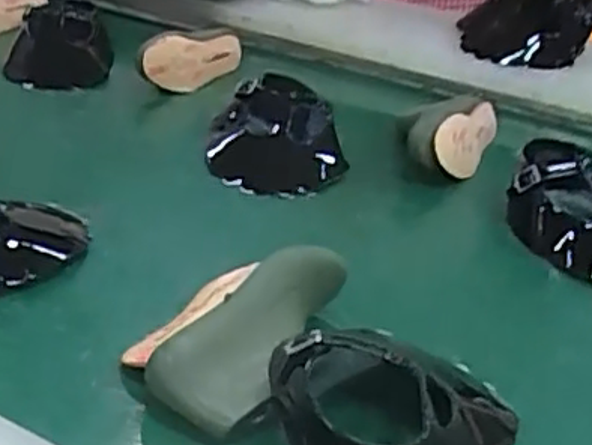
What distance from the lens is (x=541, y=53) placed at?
1.10m

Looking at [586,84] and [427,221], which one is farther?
[586,84]

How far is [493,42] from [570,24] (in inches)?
3.44

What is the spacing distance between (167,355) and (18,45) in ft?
2.34

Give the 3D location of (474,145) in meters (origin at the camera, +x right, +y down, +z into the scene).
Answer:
(0.178, -0.077, 0.901)

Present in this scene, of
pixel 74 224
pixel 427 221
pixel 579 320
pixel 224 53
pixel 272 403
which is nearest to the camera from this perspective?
pixel 272 403

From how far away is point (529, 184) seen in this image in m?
0.80

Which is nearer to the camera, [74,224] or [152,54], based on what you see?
[74,224]

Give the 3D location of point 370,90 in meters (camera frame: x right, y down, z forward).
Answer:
(0.093, -0.167, 1.130)

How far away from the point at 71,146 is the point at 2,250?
0.36 m

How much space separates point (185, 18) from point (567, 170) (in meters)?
0.72

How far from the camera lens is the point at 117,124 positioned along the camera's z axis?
39.62 inches

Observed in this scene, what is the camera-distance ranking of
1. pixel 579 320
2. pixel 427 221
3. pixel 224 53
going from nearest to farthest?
pixel 579 320 < pixel 427 221 < pixel 224 53

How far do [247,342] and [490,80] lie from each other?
67.3 cm

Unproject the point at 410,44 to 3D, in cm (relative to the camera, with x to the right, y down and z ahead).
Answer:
(14.7, -23.0, 115.6)

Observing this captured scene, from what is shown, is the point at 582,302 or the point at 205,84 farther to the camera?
the point at 205,84

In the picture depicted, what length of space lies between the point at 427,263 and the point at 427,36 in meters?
0.48

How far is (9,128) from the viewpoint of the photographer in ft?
3.61

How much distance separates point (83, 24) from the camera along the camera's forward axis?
44.65 inches

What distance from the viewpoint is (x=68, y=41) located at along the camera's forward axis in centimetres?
111.2

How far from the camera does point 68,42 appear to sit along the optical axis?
1110 mm

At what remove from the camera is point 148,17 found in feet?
4.41

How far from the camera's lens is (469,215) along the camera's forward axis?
0.84 meters
